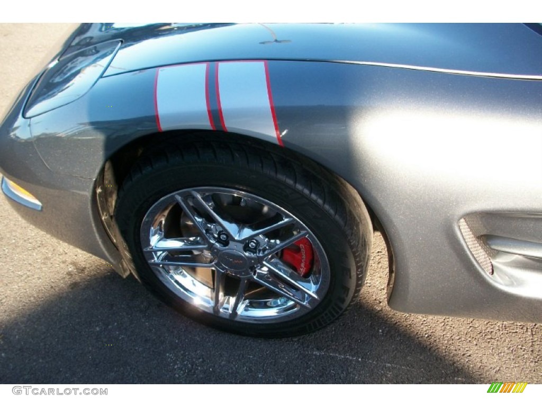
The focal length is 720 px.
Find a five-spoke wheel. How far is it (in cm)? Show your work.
Pixel: (244, 236)
Edges: (118, 197), (363, 271)
Apparent size = sqrt((363 - 118)^2 + (271 - 197)^2) = 256 px
Real size ≈ 63.3 cm
Depth = focal length * real size / apparent size = 720 * 63.3 / 256 = 178.0 cm
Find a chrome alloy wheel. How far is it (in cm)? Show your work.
Pixel: (234, 255)
Edges: (143, 221), (327, 288)
Apparent size = sqrt((327 - 143)^2 + (288 - 221)^2) = 196 px
Real size ≈ 49.9 cm
Depth = focal length * real size / apparent size = 720 * 49.9 / 196 = 183.3 cm
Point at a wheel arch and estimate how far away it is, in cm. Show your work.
Pixel: (185, 135)
Edges: (100, 168), (369, 205)
Apparent size = sqrt((369 - 100)^2 + (205 - 168)^2) = 272 px
Real size ≈ 67.1 cm
Depth = focal length * real size / apparent size = 720 * 67.1 / 272 = 177.6 cm
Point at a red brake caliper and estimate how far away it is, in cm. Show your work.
Pixel: (299, 256)
Edges: (296, 241), (303, 276)
Apparent size = sqrt((303 - 296)^2 + (276 - 241)^2) = 36 px
Real size ≈ 9.3 cm
Depth = focal length * real size / apparent size = 720 * 9.3 / 36 = 186.0 cm
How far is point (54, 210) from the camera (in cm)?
182.6
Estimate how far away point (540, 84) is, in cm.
151.2
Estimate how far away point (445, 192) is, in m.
1.525
